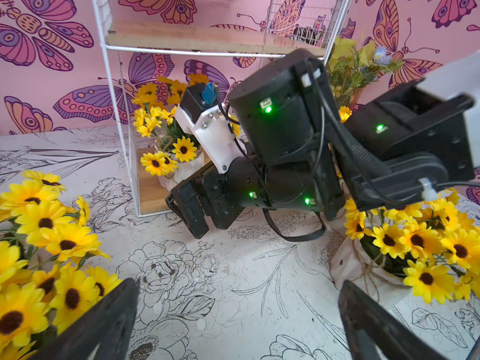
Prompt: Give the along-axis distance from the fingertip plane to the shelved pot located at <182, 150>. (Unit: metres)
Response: 0.226 m

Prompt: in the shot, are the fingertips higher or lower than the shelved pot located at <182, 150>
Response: lower

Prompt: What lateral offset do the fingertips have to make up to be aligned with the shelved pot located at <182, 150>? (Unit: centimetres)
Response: left 8.5 cm

